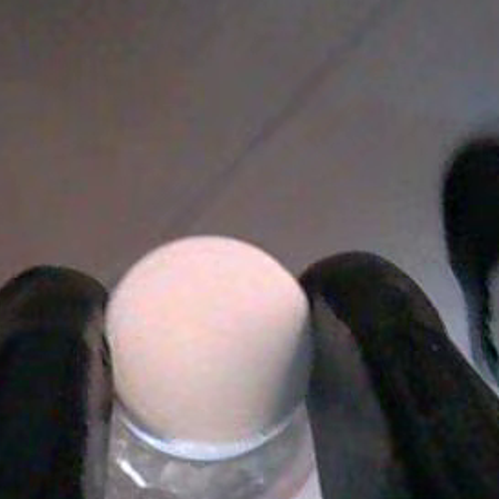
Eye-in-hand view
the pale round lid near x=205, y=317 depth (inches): 3.5
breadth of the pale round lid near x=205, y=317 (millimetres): 25
